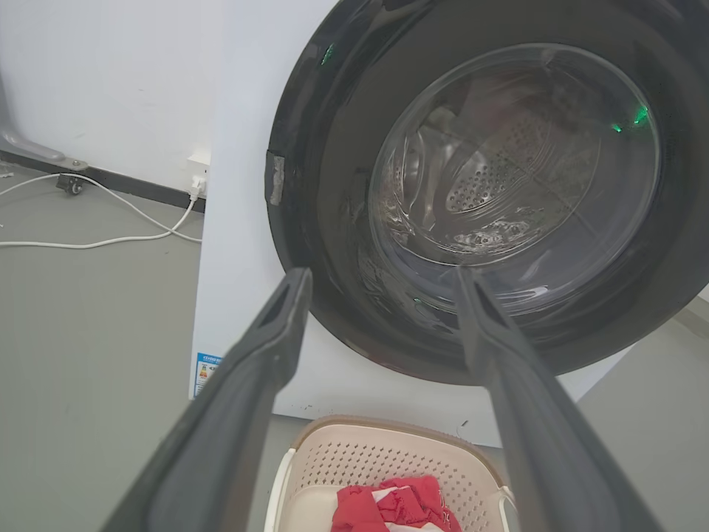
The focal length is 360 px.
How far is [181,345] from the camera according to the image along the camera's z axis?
2.372ft

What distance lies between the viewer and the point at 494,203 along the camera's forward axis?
17.00 inches

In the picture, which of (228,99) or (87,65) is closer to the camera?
(228,99)

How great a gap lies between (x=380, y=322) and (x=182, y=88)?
831 millimetres

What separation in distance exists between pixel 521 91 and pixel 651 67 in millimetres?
110

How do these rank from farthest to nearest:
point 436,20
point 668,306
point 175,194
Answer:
point 175,194
point 668,306
point 436,20

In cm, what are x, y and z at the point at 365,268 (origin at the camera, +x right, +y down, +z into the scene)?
(1.2, 0.3, 41.2)

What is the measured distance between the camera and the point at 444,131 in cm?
37.1

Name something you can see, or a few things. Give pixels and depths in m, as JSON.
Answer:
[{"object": "basket", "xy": [377, 459], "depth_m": 0.549}]

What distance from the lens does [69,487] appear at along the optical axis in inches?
19.74

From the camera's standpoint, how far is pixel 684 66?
0.271 metres

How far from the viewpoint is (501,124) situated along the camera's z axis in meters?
0.365

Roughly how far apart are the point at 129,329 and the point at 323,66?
0.657 metres

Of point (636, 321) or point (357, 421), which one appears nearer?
point (636, 321)

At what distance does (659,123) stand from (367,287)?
0.337 meters

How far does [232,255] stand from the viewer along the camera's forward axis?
17.04 inches

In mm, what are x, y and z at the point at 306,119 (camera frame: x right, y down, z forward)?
(-41, -126, 312)

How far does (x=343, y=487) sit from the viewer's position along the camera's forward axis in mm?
568
